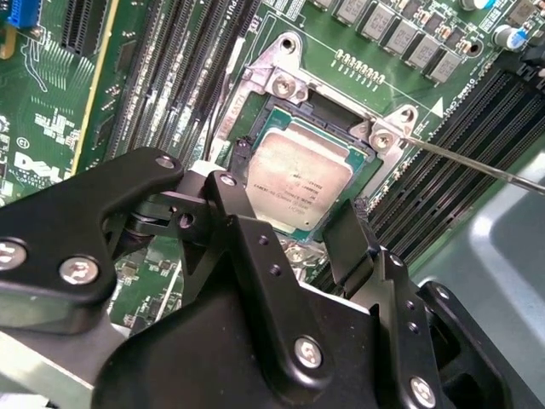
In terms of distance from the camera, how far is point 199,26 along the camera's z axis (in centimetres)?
12.0

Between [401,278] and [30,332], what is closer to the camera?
[30,332]

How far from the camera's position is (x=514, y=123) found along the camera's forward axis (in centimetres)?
13.6

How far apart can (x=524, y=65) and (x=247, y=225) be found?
110 mm

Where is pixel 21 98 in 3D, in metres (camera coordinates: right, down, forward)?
(-0.100, -0.042, 0.134)

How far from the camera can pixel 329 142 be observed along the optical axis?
136 mm

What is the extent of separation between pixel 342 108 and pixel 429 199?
6.3 centimetres

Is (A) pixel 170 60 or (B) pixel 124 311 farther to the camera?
(B) pixel 124 311

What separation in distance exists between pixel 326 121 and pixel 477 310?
0.344ft

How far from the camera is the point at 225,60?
0.411 feet

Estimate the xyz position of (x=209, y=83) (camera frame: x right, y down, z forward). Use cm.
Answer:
(-2.4, -4.6, 13.0)

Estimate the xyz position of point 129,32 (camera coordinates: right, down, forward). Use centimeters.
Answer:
(-4.6, -5.5, 10.8)

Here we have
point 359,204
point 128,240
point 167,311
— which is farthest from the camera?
point 167,311

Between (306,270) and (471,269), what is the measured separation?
79mm

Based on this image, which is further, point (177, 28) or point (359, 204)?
point (359, 204)

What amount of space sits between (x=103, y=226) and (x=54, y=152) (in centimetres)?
9.5

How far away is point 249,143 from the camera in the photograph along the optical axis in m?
0.140

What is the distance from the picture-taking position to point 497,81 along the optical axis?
0.126 m

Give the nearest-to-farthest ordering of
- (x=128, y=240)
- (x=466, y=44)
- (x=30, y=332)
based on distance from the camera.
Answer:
(x=30, y=332) → (x=128, y=240) → (x=466, y=44)

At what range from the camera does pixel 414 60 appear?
4.78 inches

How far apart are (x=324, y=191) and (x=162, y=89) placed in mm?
78

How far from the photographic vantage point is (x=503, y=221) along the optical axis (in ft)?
0.513

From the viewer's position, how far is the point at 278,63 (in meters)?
0.125
